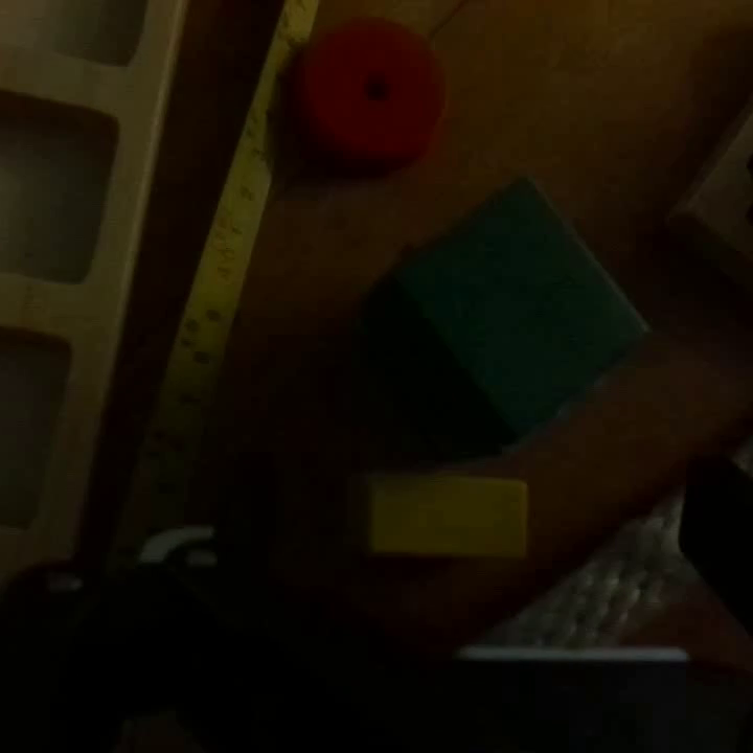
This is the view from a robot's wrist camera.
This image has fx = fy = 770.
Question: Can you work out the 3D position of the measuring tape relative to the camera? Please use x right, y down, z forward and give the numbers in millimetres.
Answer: [-40, 27, 166]

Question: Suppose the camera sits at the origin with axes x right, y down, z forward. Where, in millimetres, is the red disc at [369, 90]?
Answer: [8, -71, 186]

